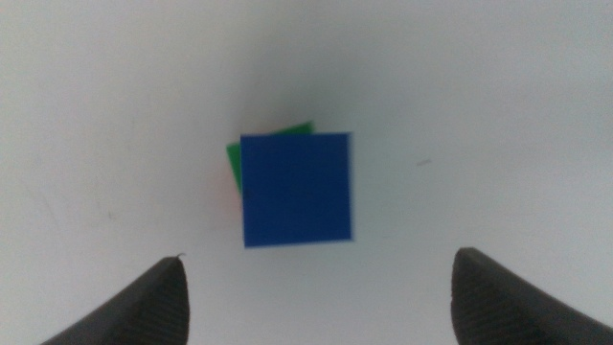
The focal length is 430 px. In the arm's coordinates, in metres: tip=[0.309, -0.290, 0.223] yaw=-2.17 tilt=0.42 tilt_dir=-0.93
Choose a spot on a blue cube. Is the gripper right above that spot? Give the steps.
Blue cube: pixel (294, 166)
Going straight down, the gripper lands at: (291, 234)
Error right in the image ≈ 0.003 m
Error up in the image ≈ 0.033 m
Image right, in the arm's axes = (cos(yaw), sin(yaw)) = (cos(-2.17), sin(-2.17)) = (-0.564, -0.826)
Image up, in the arm's axes = (-sin(yaw), cos(yaw)) = (0.826, -0.564)
Move = error right * image right + error up * image up = 0.003 * (-0.564, -0.826) + 0.033 * (0.826, -0.564) = (0.026, -0.021) m
Target = tip + move = (0.309, -0.290) + (0.026, -0.021) = (0.335, -0.311) m
Length of the move = sqrt(0.026^2 + (-0.021)^2) = 0.033 m
Lined up (within 0.02 m)? 0.033 >= 0.02, so no
